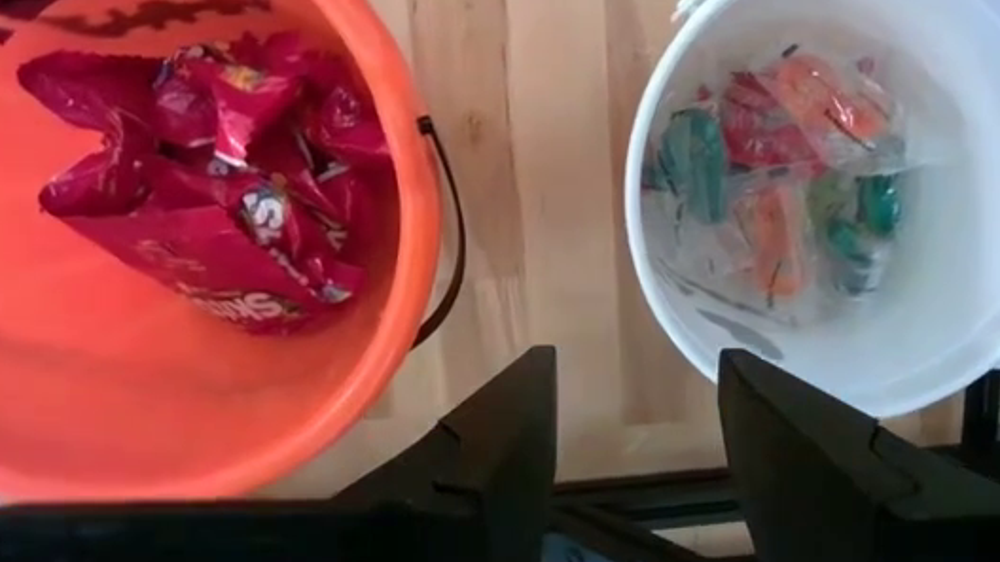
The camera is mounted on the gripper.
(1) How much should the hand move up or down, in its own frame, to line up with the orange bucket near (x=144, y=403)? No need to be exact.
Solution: It's 0.05 metres down in the gripper's frame.
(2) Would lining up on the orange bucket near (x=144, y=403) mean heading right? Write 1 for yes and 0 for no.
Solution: 0
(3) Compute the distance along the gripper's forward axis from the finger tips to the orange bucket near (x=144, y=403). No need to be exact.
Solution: Something like 0.07 metres.
